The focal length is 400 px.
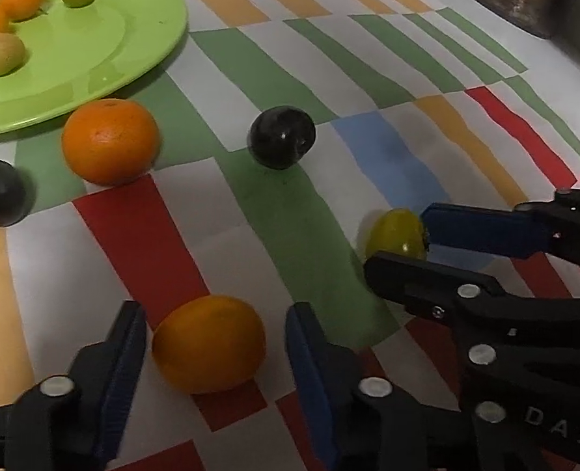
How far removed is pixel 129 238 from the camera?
0.150m

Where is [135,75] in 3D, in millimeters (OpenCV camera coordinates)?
(-76, -81, 178)

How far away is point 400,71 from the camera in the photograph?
267 millimetres

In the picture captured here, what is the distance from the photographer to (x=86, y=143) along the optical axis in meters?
0.139

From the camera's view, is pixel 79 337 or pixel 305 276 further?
pixel 305 276

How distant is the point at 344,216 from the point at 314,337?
8.6cm

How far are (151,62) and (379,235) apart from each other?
144 millimetres

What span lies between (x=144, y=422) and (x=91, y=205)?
9.3 centimetres

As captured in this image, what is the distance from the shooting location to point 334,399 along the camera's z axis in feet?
0.266

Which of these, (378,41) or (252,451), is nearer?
(252,451)

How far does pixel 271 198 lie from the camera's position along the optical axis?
0.578 feet

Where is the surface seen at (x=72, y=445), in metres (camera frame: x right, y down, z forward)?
(-0.039, 0.042, 0.061)

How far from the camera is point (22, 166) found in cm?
15.5

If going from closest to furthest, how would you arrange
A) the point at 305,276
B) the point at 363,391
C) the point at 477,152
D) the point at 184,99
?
the point at 363,391 < the point at 305,276 < the point at 184,99 < the point at 477,152

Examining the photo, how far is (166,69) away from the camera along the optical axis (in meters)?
0.213

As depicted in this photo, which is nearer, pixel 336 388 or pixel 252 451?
pixel 336 388

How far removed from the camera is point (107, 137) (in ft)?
0.463

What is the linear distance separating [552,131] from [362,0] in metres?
0.214

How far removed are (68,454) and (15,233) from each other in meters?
0.115

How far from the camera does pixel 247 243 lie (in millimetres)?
161

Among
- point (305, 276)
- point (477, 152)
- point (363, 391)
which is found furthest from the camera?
point (477, 152)

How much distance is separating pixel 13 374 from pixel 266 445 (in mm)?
91

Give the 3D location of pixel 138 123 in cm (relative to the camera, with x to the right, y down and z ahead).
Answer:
(-6.0, -4.5, 14.8)
